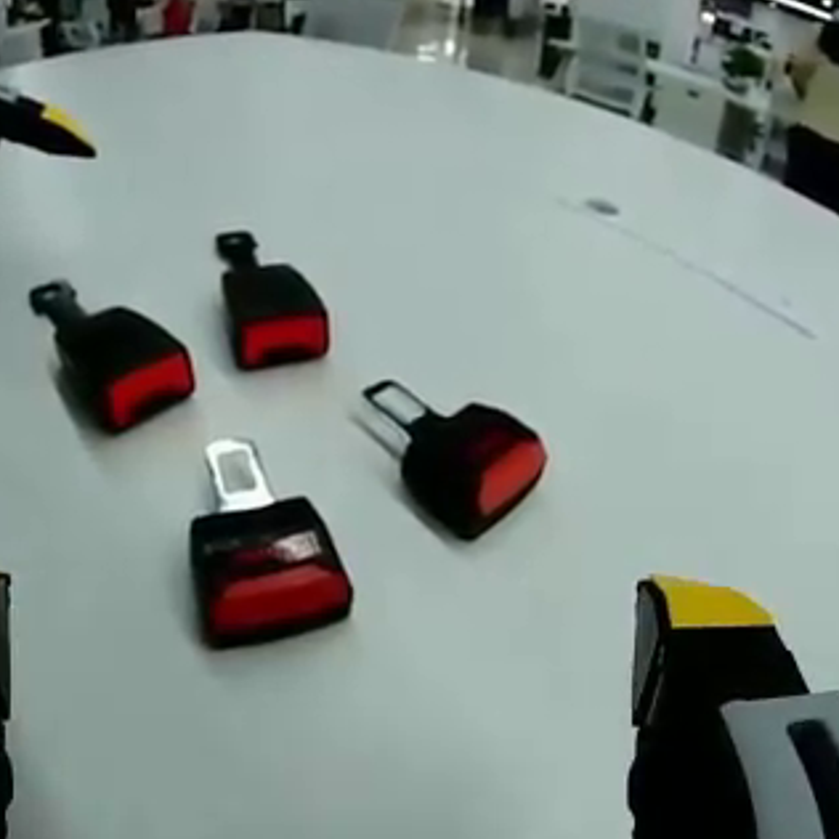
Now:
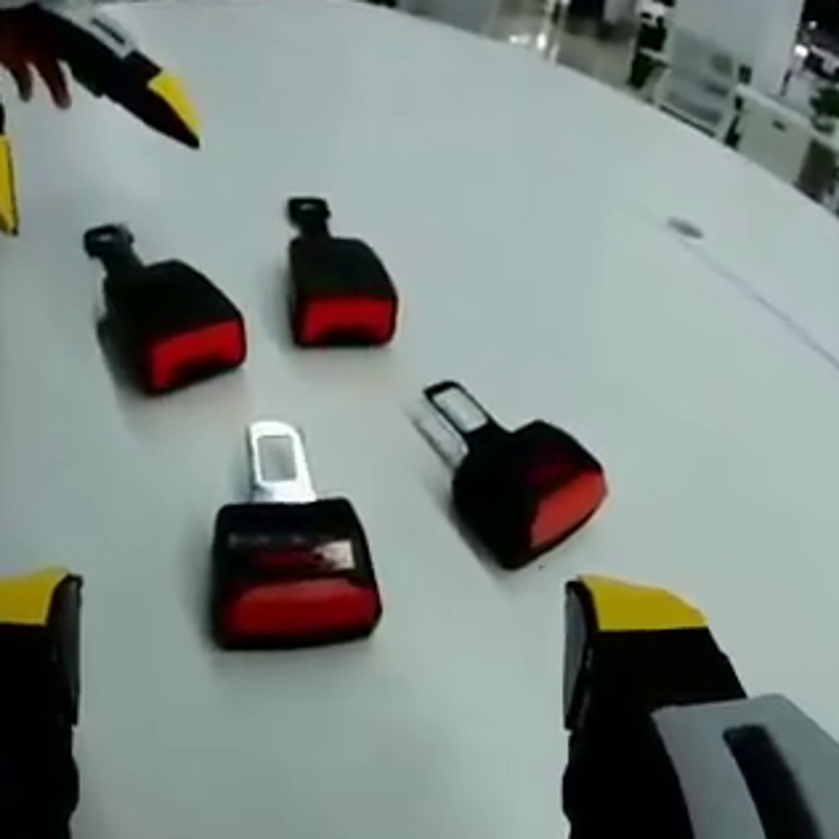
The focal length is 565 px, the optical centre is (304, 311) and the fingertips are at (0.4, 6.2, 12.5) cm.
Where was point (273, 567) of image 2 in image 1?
[247, 567]
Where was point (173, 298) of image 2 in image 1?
[120, 341]
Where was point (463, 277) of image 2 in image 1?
[389, 284]
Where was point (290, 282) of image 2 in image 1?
[227, 313]
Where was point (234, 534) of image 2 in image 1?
[209, 544]
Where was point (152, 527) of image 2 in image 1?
[133, 549]
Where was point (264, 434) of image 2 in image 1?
[220, 452]
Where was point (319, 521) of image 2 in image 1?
[283, 521]
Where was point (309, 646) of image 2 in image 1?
[291, 635]
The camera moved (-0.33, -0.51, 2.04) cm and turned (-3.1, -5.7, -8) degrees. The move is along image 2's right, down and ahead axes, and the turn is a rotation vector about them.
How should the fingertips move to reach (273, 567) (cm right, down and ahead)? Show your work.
Same point in image 1: (247, 567)
Lens distortion: significant, but it mostly cancels in the depth
Without the rotation = (247, 567) rotated by (3.1, 5.7, 8) degrees = (272, 523)
Shift in y = 523 - 567 = -44 px
Pixels from centre = 523 - 311 = 212 px
Depth = (focal length * move down - pixels from centre * move ahead) / shift = (565 * (-0.51) - 212 * 2.04) / (-44) = (-288.15 - 432.48) / (-44) = -720.63 / (-44) = 16.4 cm
Right of the camera ~ -1.0 cm
Down from the camera ~ 8.0 cm
Offset = (right, down, depth) - fingertips = (-1.0, 8.0, 16.4) - (0.4, 6.2, 12.5) = (-1.4, 1.8, 3.9) cm
Between the fingers? no
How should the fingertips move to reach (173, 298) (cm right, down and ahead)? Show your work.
Same point in image 1: (120, 341)
Lens distortion: small
Without the rotation = (120, 341) rotated by (3.1, 5.7, 8) degrees = (180, 289)
Shift in y = 289 - 298 = -9 px, too small to triangulate
Estimated depth ~ 25.1 cm
Right of the camera = (x - centre x) * depth / focal length = (173 - 304) * 25.1 / 565 = -5.8 cm
Down from the camera = (y - centre y) * depth / focal length = (298 - 311) * 25.1 / 565 = -0.6 cm
Offset = (right, down, depth) - fingertips = (-5.8, -0.6, 25.1) - (0.4, 6.2, 12.5) = (-6.2, -6.8, 12.6) cm
Between the fingers? no
